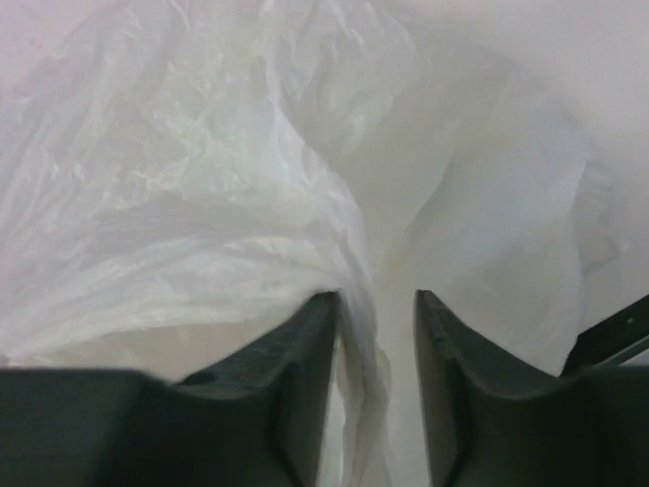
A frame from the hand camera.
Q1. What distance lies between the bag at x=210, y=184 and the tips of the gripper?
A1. I'd put it at 21.9 centimeters.

